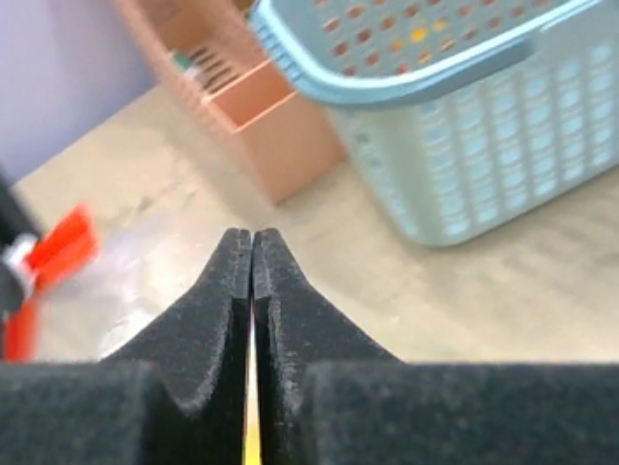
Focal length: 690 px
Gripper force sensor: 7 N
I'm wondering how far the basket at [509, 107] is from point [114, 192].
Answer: 420 millimetres
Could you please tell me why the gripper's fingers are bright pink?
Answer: They're actually dark grey or black.
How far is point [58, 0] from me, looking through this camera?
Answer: 726 millimetres
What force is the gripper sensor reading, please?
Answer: The gripper force sensor is reading 7 N.
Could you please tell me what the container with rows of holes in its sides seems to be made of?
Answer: It looks like plastic.
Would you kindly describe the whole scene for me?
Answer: A pair of dark gripper fingers points over a beige surface, with a pale blue-green basket at the upper right and an orange-brown bin beside it. At the left edge there is a blurry black and red-orange object, and a bit of yellow shows between the fingers.
